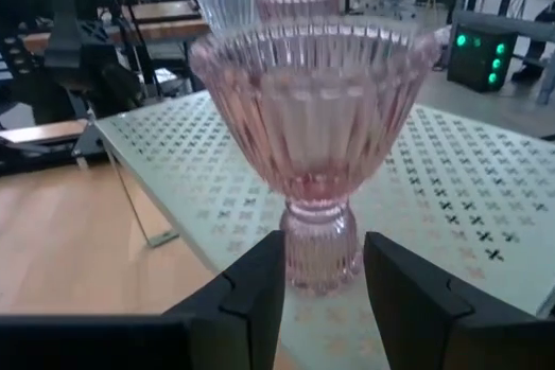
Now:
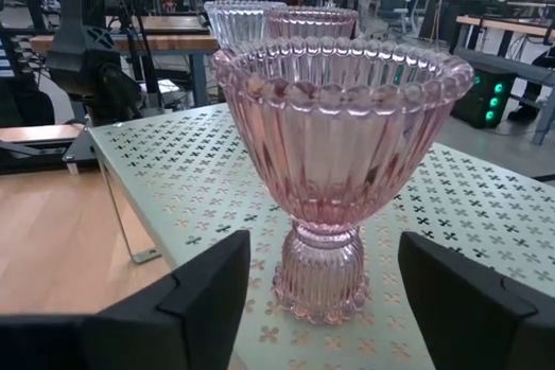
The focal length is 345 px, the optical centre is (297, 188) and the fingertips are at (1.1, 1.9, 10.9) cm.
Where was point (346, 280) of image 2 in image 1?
[341, 251]
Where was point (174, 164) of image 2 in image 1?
[179, 148]
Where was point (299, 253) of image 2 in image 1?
[295, 230]
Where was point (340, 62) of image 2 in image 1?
[317, 42]
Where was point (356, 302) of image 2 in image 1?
[352, 271]
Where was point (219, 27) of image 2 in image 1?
[209, 11]
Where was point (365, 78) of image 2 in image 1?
[340, 58]
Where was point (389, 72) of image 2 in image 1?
[365, 49]
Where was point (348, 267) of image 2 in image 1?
[341, 239]
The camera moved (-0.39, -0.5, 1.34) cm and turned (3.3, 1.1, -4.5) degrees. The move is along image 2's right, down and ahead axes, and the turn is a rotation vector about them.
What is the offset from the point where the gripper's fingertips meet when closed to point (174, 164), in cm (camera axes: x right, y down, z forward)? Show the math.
In image 1: (179, 148)
Lens distortion: small
With the camera's turn undone = (179, 148) rotated by (-3.3, -1.1, 4.5) degrees = (175, 158)
Shift in y = 158 - 164 = -6 px, too small to triangulate
Estimated depth ≈ 22.6 cm
Right of the camera = (x - centre x) · depth / focal length = (174 - 297) · 22.6 / 345 = -8.1 cm
Down from the camera = (y - centre y) · depth / focal length = (164 - 188) · 22.6 / 345 = -1.6 cm
Offset = (right, down, depth) - fingertips = (-8.1, -1.6, 22.6) - (1.1, 1.9, 10.9) = (-9.2, -3.5, 11.7) cm
Between the fingers? no
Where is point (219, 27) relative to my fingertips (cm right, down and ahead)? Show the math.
In image 1: (209, 11)
Lens distortion: small
With the camera's turn undone = (209, 11) rotated by (-3.3, -1.1, 4.5) degrees = (218, 28)
Shift in x = 218 - 219 = -1 px, too small to triangulate
Estimated depth ≈ 28.2 cm
Right of the camera = (x - centre x) · depth / focal length = (219 - 297) · 28.2 / 345 = -6.4 cm
Down from the camera = (y - centre y) · depth / focal length = (27 - 188) · 28.2 / 345 = -13.2 cm
Offset = (right, down, depth) - fingertips = (-6.4, -13.2, 28.2) - (1.1, 1.9, 10.9) = (-7.5, -15.1, 17.3) cm
Between the fingers? no
